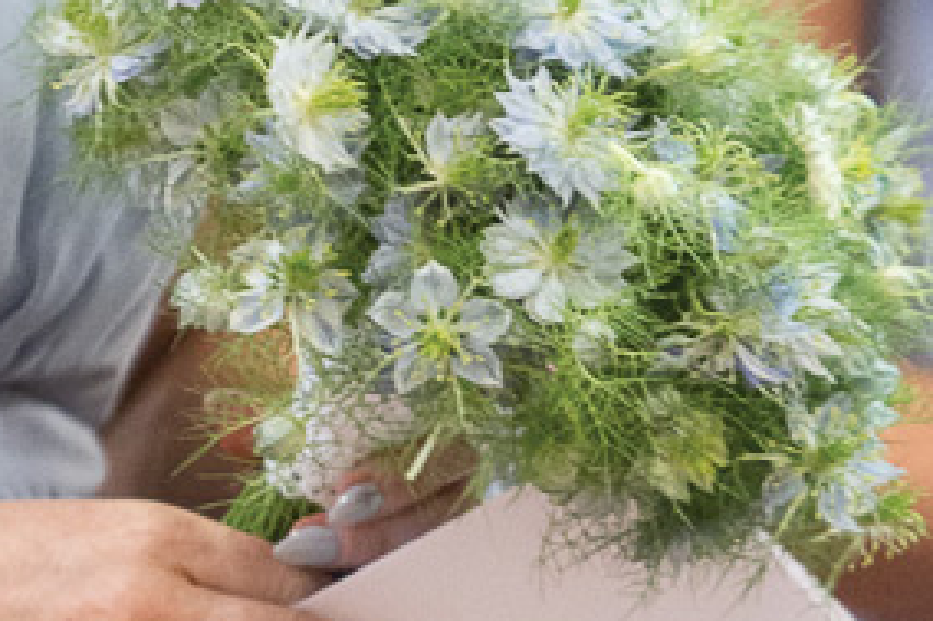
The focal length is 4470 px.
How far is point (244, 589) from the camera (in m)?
1.16
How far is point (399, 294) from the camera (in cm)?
105.8
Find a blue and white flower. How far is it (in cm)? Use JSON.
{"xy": [767, 330], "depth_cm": 105.6}
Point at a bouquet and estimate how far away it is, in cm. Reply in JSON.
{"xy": [491, 165], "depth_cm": 105.1}
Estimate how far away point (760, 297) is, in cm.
105.6
